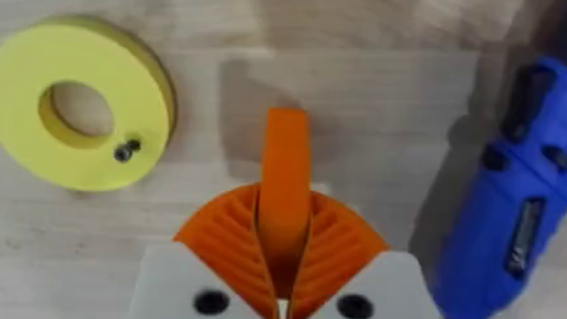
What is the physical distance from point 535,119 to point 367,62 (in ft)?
0.25

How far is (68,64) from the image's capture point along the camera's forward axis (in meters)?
0.21

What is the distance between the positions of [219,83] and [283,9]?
1.85 inches

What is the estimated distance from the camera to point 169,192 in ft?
0.88

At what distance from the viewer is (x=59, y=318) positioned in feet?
1.05

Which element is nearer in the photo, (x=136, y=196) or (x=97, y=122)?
(x=97, y=122)

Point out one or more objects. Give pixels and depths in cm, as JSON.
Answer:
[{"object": "small dark screw", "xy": [125, 149], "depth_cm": 22.1}]

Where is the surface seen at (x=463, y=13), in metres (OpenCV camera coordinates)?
(0.081, -0.066, 0.217)

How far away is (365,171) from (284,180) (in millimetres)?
85

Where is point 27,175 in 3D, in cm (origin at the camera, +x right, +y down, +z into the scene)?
(-14.3, 0.9, 26.0)

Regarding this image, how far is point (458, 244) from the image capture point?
0.811 feet

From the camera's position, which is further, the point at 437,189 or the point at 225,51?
the point at 437,189

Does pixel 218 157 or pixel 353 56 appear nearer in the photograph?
pixel 353 56

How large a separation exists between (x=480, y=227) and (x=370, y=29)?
110 millimetres

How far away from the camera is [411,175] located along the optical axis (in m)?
0.26

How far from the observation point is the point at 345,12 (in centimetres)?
21.6

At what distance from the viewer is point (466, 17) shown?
8.58 inches

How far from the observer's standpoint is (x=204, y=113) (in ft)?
0.79
